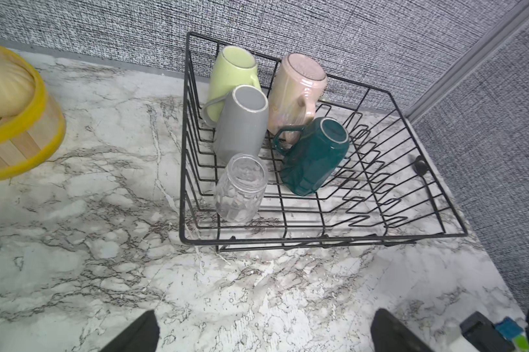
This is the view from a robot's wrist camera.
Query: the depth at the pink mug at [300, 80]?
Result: roughly 339mm
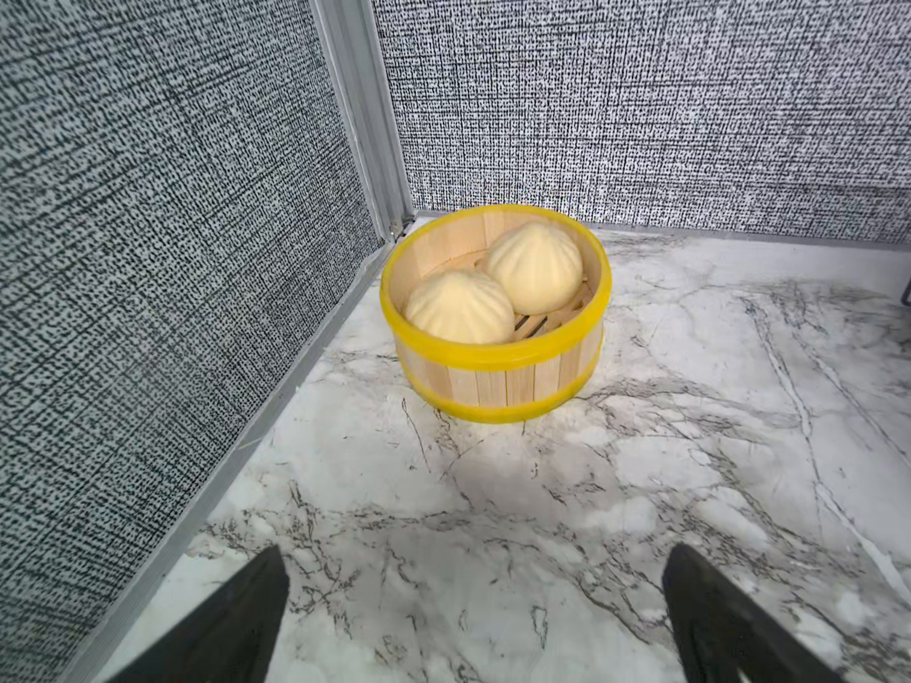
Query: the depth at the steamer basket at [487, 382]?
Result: roughly 230mm
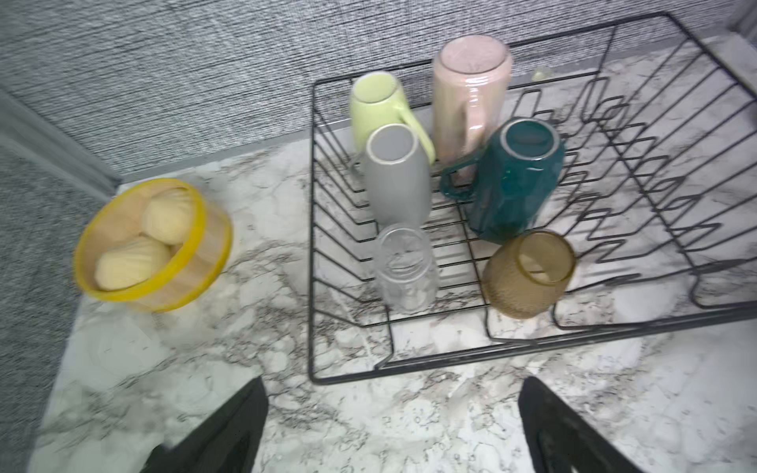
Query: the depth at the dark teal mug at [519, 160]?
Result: roughly 220mm
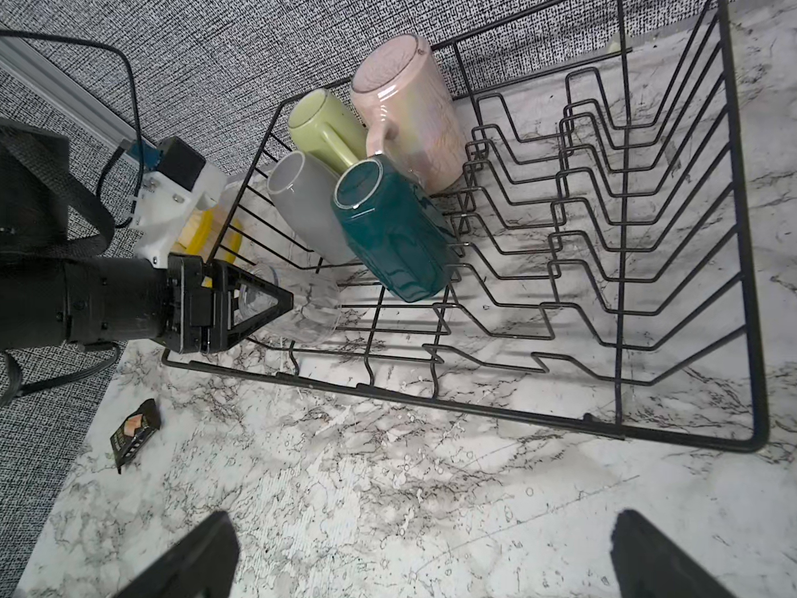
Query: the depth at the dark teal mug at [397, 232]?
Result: roughly 290mm
